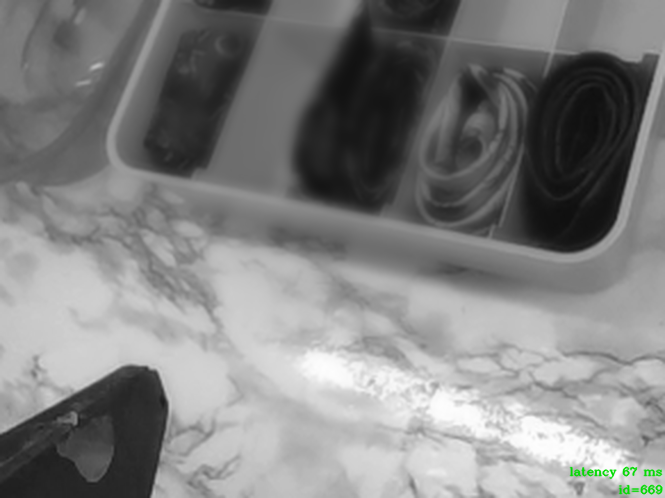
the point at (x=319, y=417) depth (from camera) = 21 inches
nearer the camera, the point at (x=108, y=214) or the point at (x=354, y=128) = the point at (x=354, y=128)
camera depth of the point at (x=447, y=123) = 19 inches
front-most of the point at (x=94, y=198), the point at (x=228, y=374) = the point at (x=228, y=374)
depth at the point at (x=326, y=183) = 19 inches
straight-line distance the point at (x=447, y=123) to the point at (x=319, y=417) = 7 inches
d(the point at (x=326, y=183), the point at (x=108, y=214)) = 8 inches
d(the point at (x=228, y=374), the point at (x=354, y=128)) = 7 inches
